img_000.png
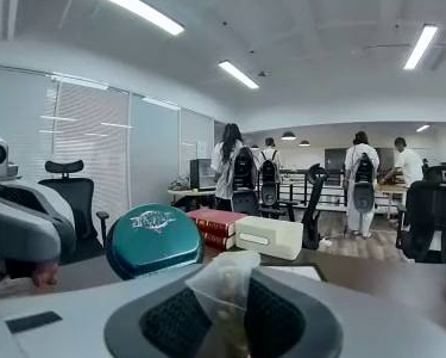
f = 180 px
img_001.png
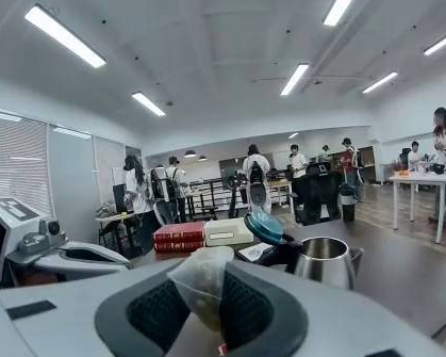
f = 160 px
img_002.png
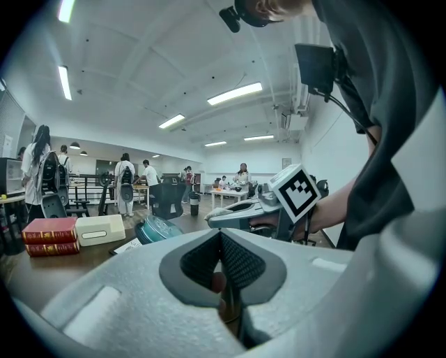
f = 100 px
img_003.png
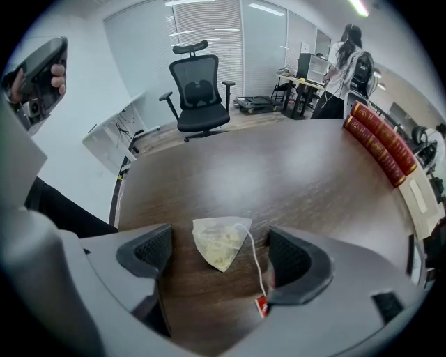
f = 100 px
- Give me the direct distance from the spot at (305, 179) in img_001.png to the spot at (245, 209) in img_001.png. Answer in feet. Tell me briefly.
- 10.6 feet
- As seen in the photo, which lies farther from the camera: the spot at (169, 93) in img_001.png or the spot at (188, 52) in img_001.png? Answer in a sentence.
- I think the spot at (169, 93) in img_001.png.
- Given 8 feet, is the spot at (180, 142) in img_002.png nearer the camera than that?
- no
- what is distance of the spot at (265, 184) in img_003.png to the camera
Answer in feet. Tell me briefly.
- Somewhere near 0.4 feet.
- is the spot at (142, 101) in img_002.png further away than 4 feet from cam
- yes
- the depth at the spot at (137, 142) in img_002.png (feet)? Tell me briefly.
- About 11.9 feet.
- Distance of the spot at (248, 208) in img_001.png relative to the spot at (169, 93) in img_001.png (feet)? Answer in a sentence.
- It's about 13.6 feet.
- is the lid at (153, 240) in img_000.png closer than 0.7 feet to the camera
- yes
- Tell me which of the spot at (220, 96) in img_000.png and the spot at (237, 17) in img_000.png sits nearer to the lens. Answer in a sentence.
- It's the spot at (237, 17) in img_000.png.
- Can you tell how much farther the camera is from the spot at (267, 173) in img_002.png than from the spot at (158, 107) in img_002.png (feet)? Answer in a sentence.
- My estimate is 5.7 feet.
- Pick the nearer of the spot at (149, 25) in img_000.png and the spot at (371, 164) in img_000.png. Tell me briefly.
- The spot at (371, 164) in img_000.png.
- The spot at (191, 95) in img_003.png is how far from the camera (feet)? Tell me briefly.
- Close to 3.4 feet.
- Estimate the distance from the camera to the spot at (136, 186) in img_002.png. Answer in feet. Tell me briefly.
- 9.3 feet or so.
